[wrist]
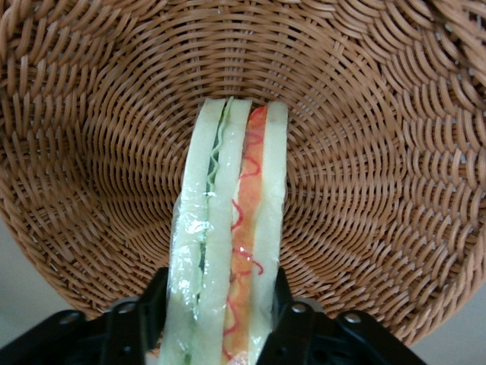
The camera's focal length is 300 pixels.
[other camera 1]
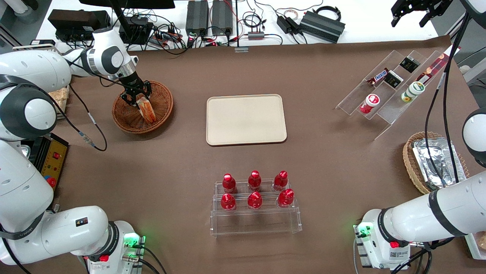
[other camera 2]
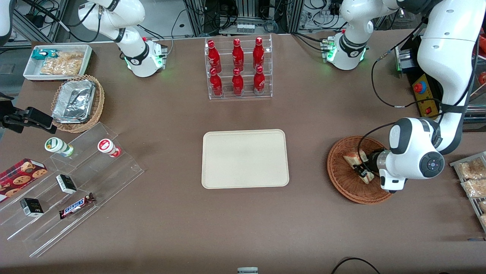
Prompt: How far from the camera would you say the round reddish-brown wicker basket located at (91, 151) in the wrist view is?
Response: ~21.0 centimeters.

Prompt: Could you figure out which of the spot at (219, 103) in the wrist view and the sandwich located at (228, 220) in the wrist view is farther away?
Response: The spot at (219, 103) in the wrist view.

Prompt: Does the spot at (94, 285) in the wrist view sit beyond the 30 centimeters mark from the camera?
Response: No.

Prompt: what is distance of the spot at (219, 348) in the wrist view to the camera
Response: ~13.0 centimeters.

